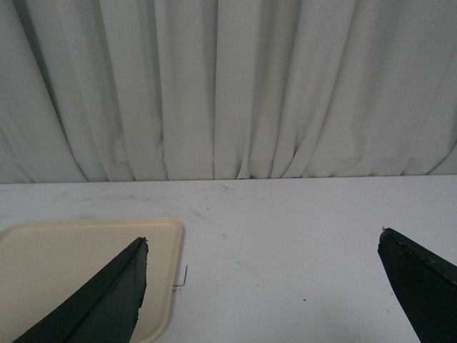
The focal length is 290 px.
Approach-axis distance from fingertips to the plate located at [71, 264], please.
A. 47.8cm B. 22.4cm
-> B.
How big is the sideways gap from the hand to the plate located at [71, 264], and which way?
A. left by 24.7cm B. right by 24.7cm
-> A.
